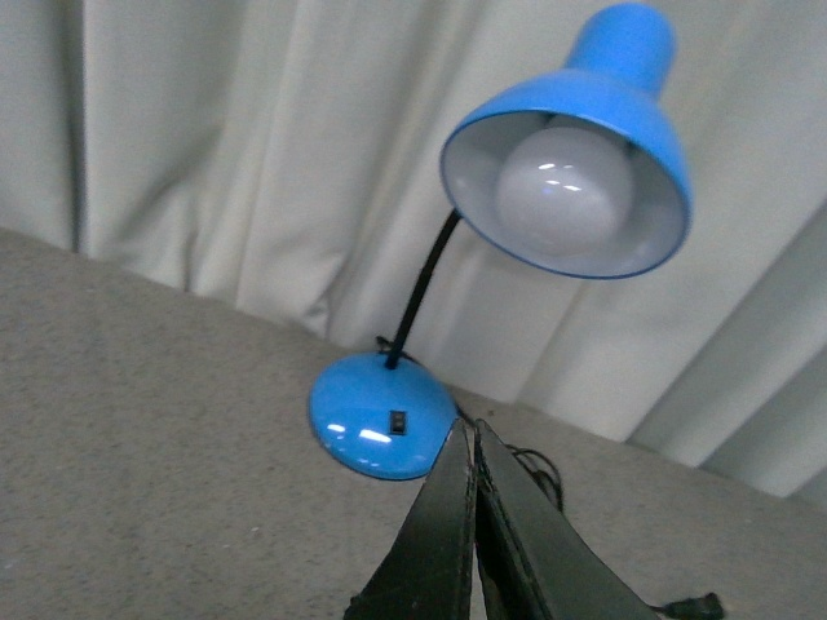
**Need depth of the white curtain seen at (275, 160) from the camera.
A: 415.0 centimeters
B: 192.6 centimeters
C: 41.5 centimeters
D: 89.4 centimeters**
C

